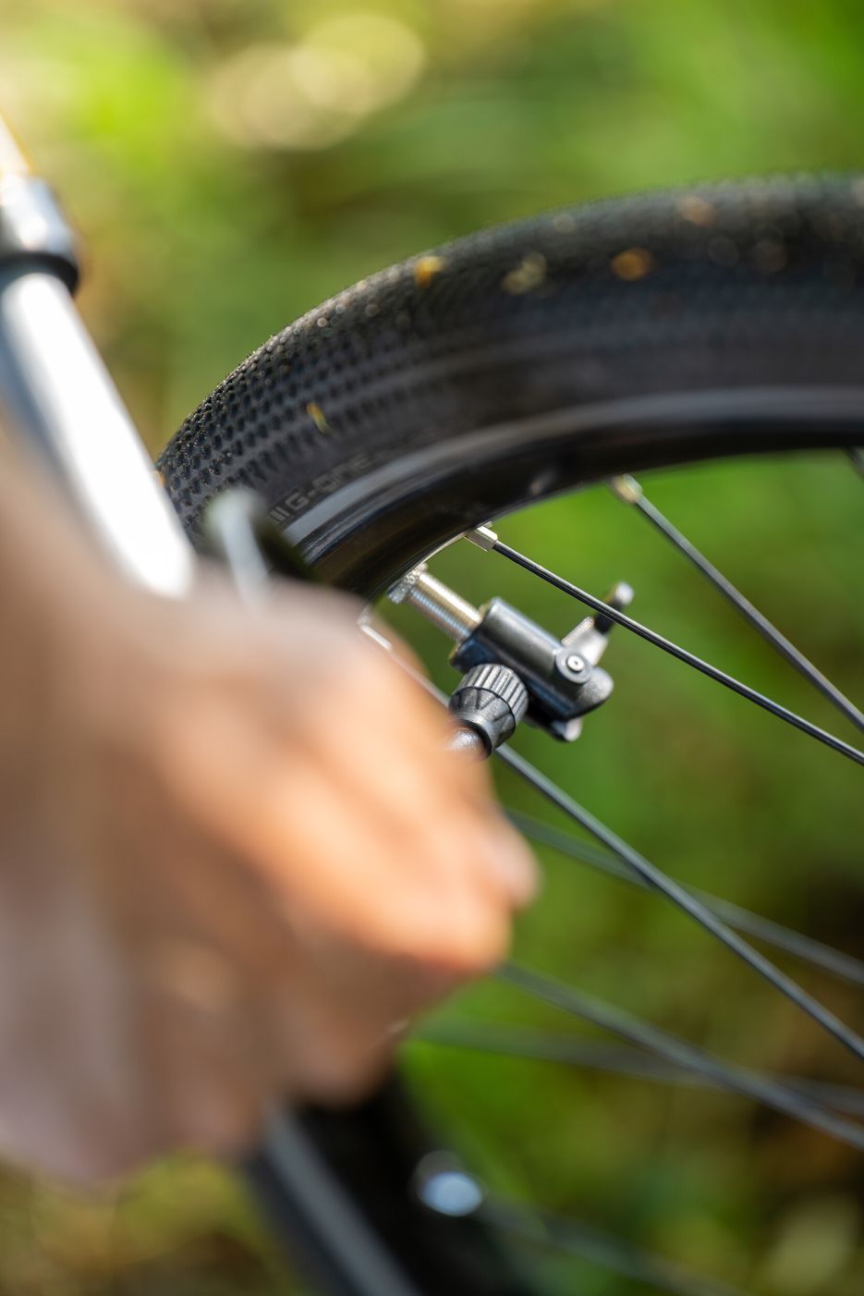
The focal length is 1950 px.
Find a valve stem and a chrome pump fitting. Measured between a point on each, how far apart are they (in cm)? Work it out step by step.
Valve stem: at (437, 603), depth ≈ 53.6 cm
Chrome pump fitting: at (522, 654), depth ≈ 52.3 cm
Offset across the image ≈ 2.7 cm
Depth offset = 53.6 - 52.3 = 1.3 cm
Distance = √(offset across the image² + depth offset²) = √(2.7² + 1.3²) = 3.0 cm
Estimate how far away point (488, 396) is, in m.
0.47
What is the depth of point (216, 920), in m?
0.35
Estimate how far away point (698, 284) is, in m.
0.45
